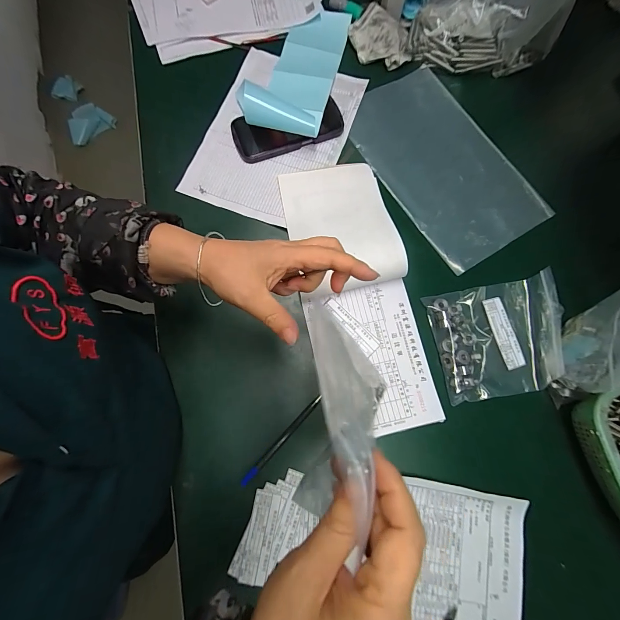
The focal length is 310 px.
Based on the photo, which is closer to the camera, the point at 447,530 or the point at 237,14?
the point at 447,530

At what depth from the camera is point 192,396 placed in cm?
42.2

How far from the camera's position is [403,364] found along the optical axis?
1.350 feet

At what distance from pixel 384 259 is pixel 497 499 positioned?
1.065 ft

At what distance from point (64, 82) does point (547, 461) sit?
7.066ft

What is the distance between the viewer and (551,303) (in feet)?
1.308

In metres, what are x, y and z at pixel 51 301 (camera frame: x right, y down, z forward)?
(-0.177, -0.006, 0.213)

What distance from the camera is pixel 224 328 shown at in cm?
44.0

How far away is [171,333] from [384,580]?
0.374m

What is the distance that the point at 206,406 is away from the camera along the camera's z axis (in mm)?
422

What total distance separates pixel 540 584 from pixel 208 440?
433 mm

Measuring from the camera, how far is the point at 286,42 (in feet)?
1.767

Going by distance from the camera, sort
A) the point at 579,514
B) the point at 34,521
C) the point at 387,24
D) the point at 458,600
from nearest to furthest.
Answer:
the point at 34,521 → the point at 458,600 → the point at 579,514 → the point at 387,24

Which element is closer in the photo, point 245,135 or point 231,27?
point 245,135

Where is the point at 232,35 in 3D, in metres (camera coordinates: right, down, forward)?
(-0.134, -0.475, 0.539)

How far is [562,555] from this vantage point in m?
0.374

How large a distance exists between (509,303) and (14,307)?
0.524m

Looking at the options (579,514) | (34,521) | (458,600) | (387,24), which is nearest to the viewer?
(34,521)

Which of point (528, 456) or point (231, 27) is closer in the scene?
point (528, 456)

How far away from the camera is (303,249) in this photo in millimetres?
235

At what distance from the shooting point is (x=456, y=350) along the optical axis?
41.1 cm

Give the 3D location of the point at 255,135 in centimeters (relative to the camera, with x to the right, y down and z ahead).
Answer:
(-8.4, -26.9, 48.2)

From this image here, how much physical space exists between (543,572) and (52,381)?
1.761 ft
